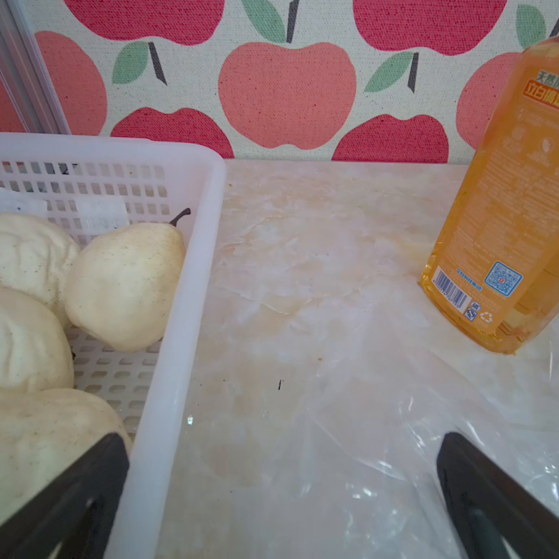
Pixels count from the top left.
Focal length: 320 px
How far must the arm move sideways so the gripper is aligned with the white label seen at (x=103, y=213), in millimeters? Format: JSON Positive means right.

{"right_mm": -146}

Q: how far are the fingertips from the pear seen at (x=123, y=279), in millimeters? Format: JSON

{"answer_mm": 142}

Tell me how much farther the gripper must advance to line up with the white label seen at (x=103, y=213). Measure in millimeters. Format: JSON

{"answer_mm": 187}

